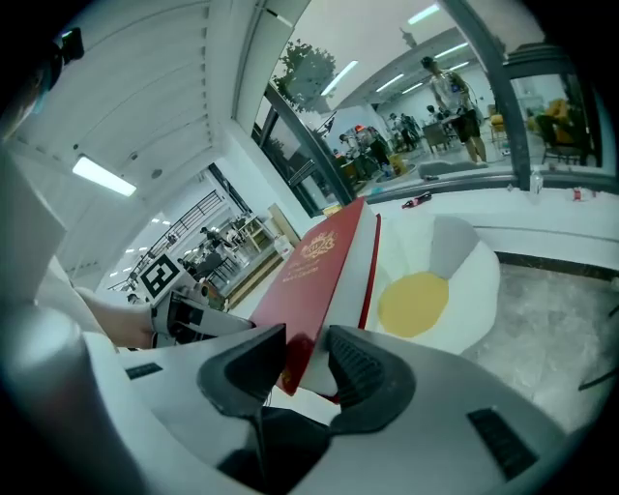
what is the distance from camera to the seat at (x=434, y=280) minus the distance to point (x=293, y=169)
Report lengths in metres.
-1.38
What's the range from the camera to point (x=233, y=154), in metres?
2.21
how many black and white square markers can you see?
just one
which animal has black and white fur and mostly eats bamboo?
that's the giant panda.
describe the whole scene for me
it's a wide fisheye view of a white indoor space with long ceiling lights, and a gripper in front is holding something red. behind it there's a white surface with a round yellow patch and a window ledge with some bottles on it. people and furniture show up in the big window, and there's a cluttered work area off to the left.
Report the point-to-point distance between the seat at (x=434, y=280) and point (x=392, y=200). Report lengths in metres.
0.88
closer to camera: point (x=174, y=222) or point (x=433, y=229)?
point (x=433, y=229)
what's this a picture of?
a gripper holding a thick red book with gold markings, in a bright room with big windows.
